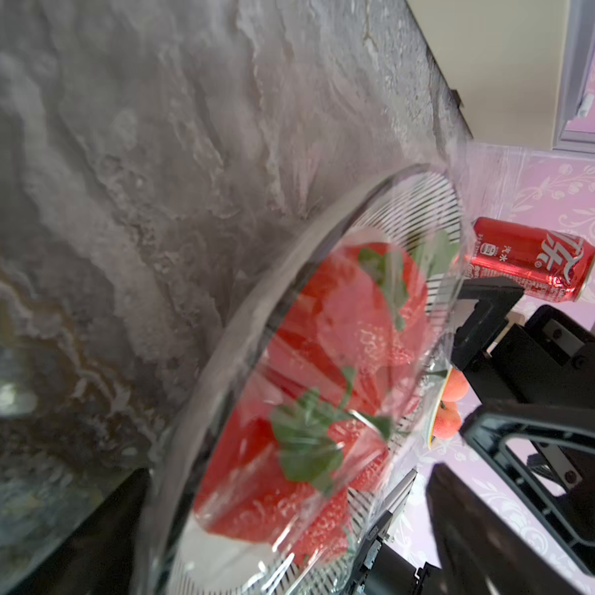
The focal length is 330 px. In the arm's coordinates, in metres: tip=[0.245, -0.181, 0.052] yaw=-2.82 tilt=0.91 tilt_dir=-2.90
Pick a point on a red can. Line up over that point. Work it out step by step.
Red can: pixel (545, 259)
Where the gripper would land: (203, 409)
Gap right in the picture ≈ 0.341 m
Gap up in the picture ≈ -0.048 m (measured parallel to the ground, though from here the point appears above the landing spot)
Picture right, in the arm's axes = (cos(yaw), sin(yaw)) = (cos(-2.82), sin(-2.82)) = (-0.949, -0.316)
Picture up, in the arm's axes = (-sin(yaw), cos(yaw)) = (0.316, -0.949)
Move = gap right × picture right + gap up × picture up = 0.341 × (-0.949, -0.316) + (-0.048) × (0.316, -0.949) = (-0.339, -0.062) m
Target = tip + move = (0.245, -0.181) + (-0.339, -0.062) = (-0.094, -0.243) m
Length of the move = √((-0.339)² + (-0.062)²) = 0.345 m
Lined up already (within 0.02 m)? 0.345 ≥ 0.02, so no
